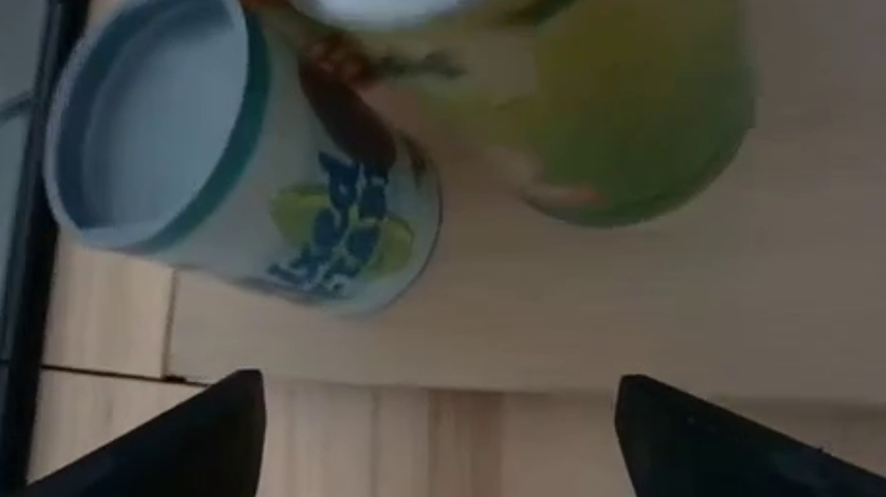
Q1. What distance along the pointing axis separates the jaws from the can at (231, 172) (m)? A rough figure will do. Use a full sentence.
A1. Ignoring sideways offset, the can at (231, 172) is ahead of the fingertips along the tool axis by 0.03 m.

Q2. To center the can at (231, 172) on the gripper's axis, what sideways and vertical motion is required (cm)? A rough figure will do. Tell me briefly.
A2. Move 4 cm left and 4 cm up.

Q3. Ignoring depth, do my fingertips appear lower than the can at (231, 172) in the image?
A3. Yes.

